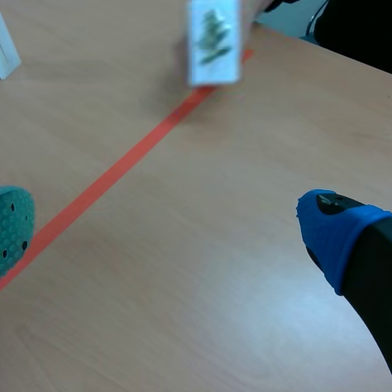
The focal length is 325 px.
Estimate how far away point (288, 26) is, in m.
1.037
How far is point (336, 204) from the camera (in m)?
0.092
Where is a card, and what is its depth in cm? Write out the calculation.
Position in the image: (213, 39)
Edge pixels: (187, 41), (242, 41)
Size in the image = 242 - 187 = 55 px
Physical size ≈ 6.3 cm
Depth = focal length × physical size / size in the image = 325 × 6.3 / 55 = 37.2 cm
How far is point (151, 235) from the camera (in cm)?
34.8
